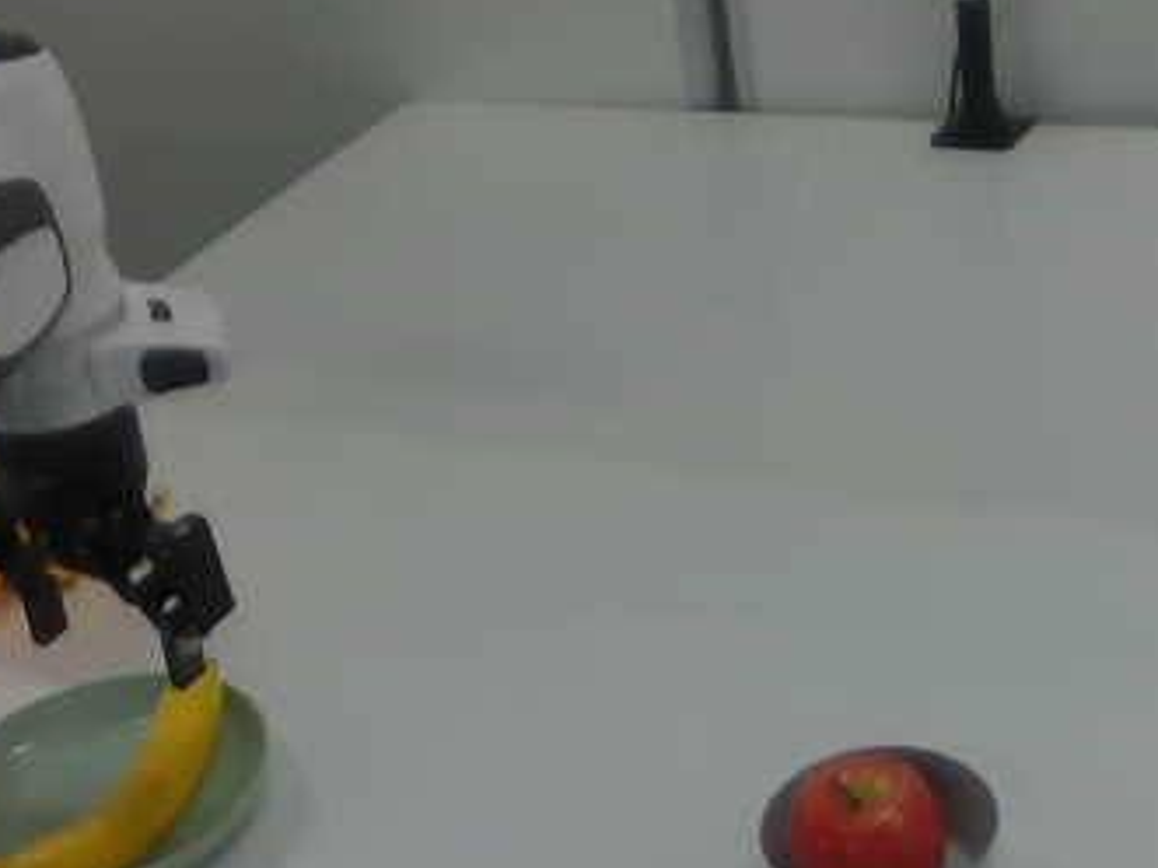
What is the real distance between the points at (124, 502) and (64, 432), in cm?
4.8
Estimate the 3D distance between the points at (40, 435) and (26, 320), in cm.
12.1
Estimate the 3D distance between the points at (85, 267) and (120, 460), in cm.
10.4
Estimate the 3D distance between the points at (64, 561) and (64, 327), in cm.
15.9
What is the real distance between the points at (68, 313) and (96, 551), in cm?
14.0
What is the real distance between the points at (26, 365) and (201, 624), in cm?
16.3
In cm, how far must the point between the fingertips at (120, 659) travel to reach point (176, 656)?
5.4
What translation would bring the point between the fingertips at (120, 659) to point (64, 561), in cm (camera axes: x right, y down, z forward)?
-1.7, -5.2, -4.5
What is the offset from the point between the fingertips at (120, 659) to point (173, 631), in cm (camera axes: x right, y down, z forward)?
4.2, -1.7, -5.7
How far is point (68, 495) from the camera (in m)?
1.03
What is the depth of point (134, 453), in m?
1.05
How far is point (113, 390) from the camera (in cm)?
100.5
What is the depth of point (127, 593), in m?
1.07
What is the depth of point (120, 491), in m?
1.05
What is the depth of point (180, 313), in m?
1.03
